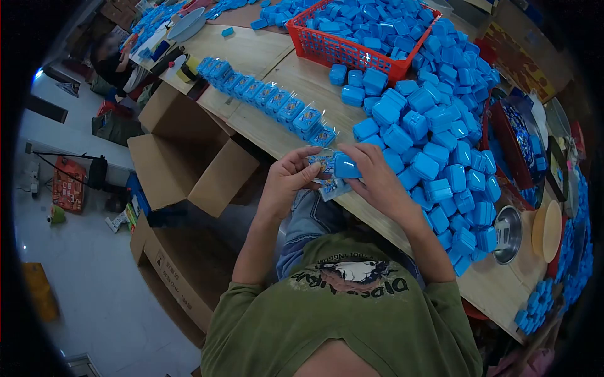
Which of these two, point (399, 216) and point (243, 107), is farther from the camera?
point (243, 107)

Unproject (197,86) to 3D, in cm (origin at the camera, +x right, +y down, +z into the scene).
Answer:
(-43.6, -41.8, 57.4)

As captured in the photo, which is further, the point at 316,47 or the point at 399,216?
the point at 316,47

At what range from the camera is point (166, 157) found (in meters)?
0.801

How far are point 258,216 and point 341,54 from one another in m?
0.467

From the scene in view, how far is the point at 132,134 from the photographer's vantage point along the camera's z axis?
1.476 meters

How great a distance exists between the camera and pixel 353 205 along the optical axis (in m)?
0.440

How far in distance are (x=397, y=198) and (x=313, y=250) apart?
26.0 centimetres

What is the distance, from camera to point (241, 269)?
33.9cm

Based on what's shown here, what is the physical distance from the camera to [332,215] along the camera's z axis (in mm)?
566

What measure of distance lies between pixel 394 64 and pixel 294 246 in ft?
1.747

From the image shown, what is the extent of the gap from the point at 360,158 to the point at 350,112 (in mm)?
264

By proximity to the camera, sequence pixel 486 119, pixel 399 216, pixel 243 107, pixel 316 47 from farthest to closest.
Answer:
pixel 243 107 → pixel 316 47 → pixel 486 119 → pixel 399 216

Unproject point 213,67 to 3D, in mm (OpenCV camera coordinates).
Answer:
(-265, -350, 403)

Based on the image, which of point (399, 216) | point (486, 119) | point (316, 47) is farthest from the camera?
point (316, 47)

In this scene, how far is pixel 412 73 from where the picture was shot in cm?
42.3

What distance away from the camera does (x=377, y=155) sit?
0.273 metres

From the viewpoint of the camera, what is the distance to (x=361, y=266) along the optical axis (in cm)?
31.5

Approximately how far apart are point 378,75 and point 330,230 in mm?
427

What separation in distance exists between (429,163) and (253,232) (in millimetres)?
365

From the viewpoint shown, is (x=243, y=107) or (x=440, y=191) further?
(x=243, y=107)

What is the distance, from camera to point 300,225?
53.8 centimetres

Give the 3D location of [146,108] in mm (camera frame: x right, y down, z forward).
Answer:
(-993, -521, 773)
